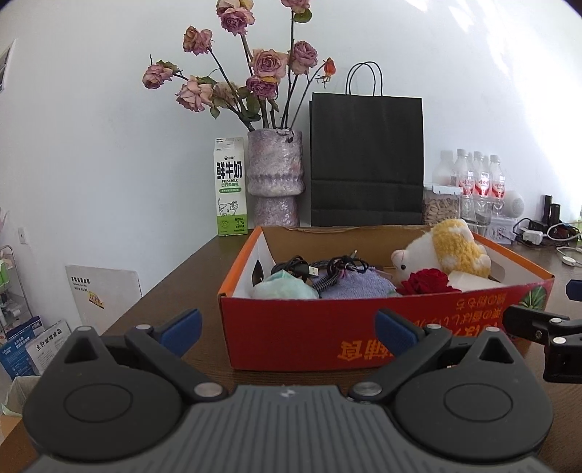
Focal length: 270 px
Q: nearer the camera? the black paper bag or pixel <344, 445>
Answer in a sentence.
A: Pixel <344, 445> sits closer.
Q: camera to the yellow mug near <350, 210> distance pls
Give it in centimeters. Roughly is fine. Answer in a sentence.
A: I can't find the yellow mug in this picture.
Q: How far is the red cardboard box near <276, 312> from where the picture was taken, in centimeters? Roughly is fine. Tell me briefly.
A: Roughly 18 centimeters.
